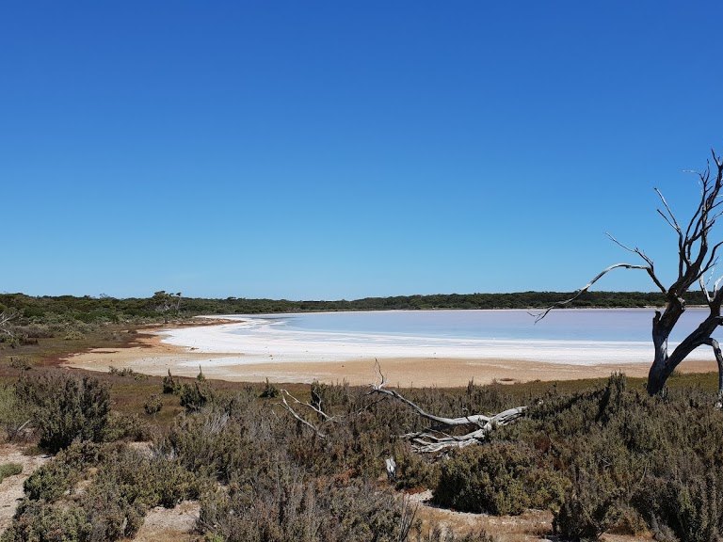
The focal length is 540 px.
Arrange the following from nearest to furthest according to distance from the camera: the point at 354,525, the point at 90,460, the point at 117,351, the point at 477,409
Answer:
1. the point at 354,525
2. the point at 90,460
3. the point at 477,409
4. the point at 117,351

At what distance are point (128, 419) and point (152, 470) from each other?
4.58 meters

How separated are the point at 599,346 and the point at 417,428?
2837cm

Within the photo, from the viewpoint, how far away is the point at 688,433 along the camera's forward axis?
7037 mm

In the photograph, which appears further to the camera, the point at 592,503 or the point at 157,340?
the point at 157,340

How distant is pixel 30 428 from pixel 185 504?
232 inches

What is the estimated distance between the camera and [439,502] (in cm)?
627

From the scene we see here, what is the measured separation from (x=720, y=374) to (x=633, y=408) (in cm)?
229

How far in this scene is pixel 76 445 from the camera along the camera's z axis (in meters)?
8.09

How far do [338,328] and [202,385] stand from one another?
45.1m

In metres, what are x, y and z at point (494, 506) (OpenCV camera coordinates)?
(1.48, 2.61, 5.85)

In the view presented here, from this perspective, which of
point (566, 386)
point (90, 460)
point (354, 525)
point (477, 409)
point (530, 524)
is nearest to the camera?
point (354, 525)

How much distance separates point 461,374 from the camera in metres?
22.5

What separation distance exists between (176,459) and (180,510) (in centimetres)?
98

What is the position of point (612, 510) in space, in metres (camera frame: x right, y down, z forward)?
(2.42, 2.31, 5.00)

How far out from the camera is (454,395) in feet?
41.4

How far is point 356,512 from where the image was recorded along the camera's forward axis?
455cm

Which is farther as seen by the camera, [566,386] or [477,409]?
[566,386]

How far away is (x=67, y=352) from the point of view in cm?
3243

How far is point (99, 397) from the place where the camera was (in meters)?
9.99

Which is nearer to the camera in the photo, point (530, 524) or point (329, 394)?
point (530, 524)

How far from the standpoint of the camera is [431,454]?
797 cm

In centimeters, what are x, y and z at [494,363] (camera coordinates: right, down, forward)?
(664, 461, 2624)
